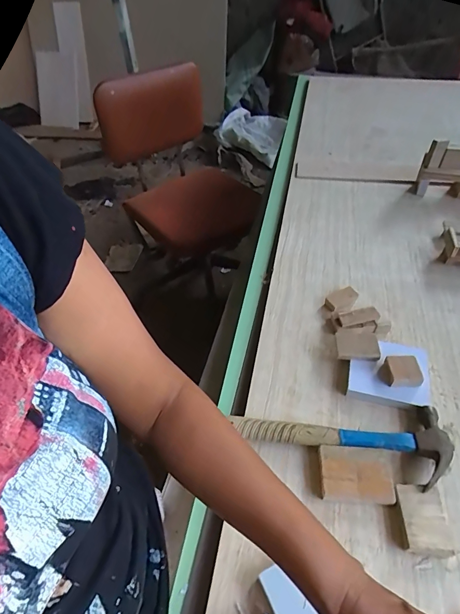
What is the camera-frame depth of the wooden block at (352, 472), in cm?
45.1
